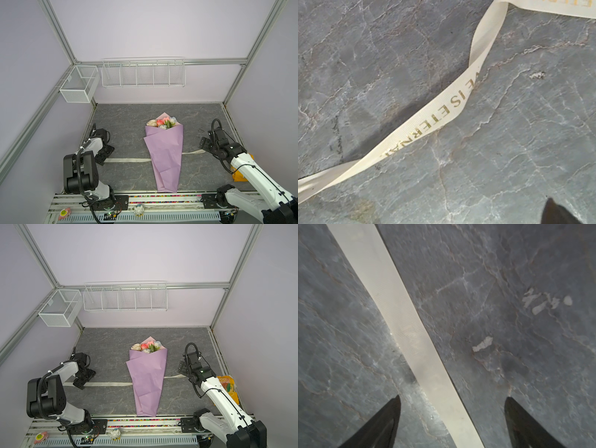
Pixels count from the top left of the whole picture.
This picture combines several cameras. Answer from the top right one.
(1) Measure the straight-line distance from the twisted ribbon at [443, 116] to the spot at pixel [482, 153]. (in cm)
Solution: 4.1 cm
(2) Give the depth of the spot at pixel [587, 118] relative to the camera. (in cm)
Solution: 22.6 cm
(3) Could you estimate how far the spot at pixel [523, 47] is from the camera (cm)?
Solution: 22.6 cm
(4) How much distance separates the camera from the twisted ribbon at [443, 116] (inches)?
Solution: 8.7 in
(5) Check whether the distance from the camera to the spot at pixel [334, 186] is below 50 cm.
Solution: yes
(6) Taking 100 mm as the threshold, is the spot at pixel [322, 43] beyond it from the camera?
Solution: yes
